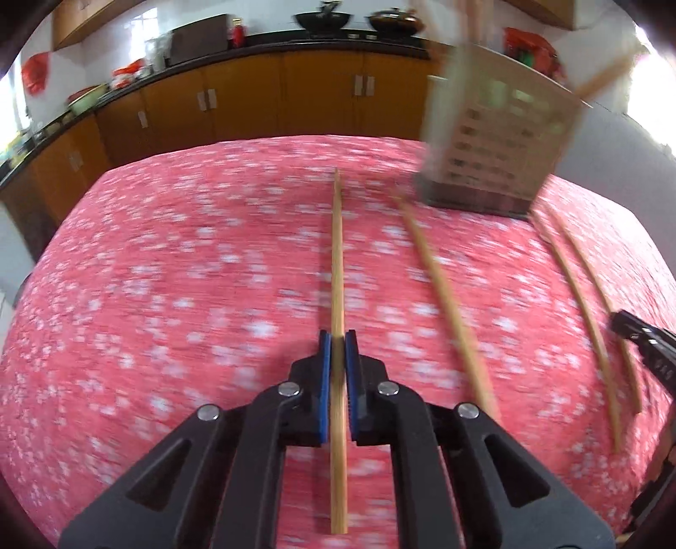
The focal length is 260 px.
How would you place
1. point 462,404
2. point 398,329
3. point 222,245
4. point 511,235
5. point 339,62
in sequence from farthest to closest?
point 339,62
point 511,235
point 222,245
point 398,329
point 462,404

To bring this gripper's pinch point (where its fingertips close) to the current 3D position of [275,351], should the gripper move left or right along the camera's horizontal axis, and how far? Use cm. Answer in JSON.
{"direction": "left", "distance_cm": 3.1}

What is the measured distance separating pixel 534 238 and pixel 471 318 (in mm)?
132

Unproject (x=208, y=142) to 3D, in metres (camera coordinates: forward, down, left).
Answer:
(1.094, -0.686, 0.664)

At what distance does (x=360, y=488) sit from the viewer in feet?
0.273

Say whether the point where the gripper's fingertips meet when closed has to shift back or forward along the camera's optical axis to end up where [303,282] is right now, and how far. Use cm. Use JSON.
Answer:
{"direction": "forward", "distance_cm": 2.1}

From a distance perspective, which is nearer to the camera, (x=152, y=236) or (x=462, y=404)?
(x=462, y=404)

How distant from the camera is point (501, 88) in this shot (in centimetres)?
11.4

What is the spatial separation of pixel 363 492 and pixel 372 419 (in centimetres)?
5.2

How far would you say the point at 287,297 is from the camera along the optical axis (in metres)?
0.144

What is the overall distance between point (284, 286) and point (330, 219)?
0.066m

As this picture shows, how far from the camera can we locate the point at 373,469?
0.292ft

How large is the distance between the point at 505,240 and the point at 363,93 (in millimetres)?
1163

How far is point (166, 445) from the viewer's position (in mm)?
47

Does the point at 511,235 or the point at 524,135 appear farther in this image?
the point at 511,235

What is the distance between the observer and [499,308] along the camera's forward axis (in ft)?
0.466

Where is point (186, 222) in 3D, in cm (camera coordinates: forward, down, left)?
(18.4, -4.3, 12.3)

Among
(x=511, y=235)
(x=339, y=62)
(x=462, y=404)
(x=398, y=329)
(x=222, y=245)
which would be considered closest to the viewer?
(x=462, y=404)

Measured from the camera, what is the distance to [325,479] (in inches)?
3.38

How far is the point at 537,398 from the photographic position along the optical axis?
4.07 inches

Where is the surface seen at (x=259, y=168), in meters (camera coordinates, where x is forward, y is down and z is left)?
(0.235, -0.107, 0.077)

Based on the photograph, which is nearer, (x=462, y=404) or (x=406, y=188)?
(x=462, y=404)

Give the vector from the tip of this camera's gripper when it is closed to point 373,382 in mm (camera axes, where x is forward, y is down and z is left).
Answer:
(-47, 2, -13)

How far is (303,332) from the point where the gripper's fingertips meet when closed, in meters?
0.018

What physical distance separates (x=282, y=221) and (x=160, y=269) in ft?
0.319

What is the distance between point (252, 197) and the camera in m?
0.203

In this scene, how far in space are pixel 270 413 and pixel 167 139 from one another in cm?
150.4
